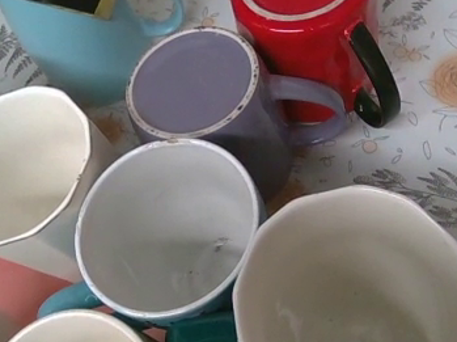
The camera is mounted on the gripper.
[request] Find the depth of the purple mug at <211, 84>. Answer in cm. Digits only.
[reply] 26.7
